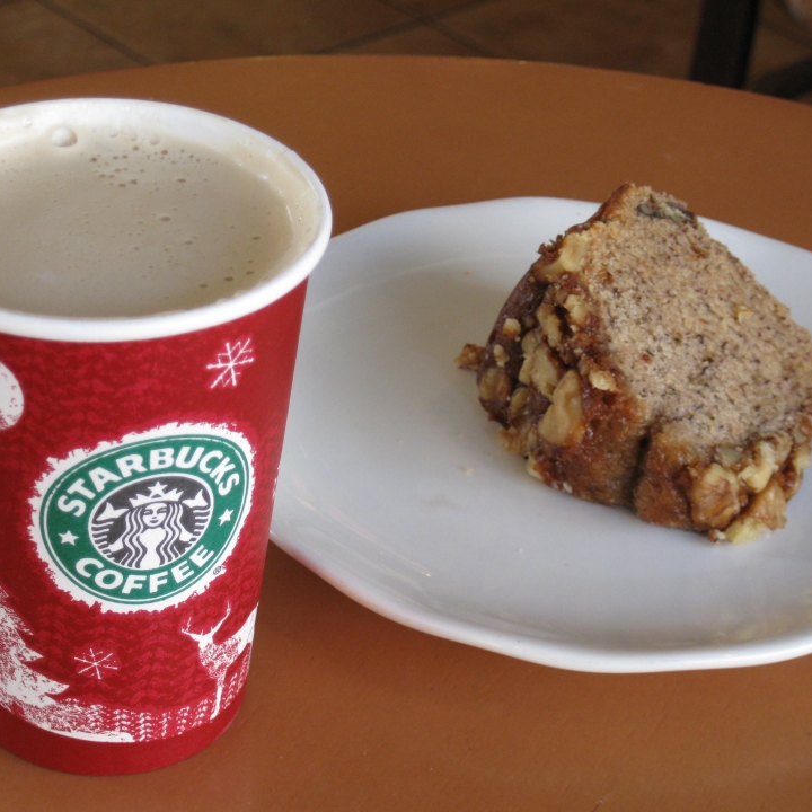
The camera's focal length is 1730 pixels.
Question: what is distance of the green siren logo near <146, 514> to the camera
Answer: approx. 33.3 cm

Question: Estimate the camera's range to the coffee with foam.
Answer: approx. 34.9 cm

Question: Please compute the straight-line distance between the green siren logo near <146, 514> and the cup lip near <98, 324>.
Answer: approx. 4.7 cm

